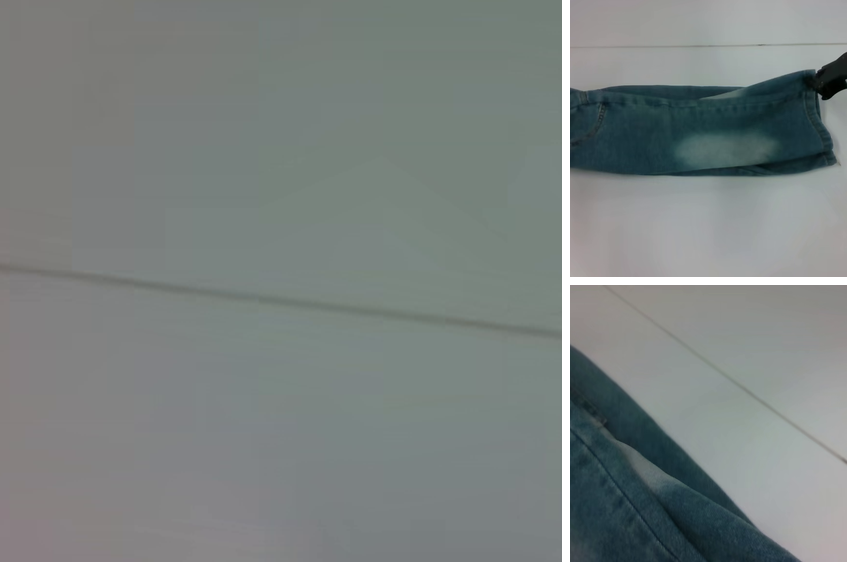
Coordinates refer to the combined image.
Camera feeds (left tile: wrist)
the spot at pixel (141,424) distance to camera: 13 inches.
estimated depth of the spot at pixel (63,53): 19 inches.
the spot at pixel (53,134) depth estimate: 17 inches.
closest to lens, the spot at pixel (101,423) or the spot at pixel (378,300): The spot at pixel (101,423).
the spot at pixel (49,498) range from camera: 12 inches.
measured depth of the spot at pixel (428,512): 13 inches.
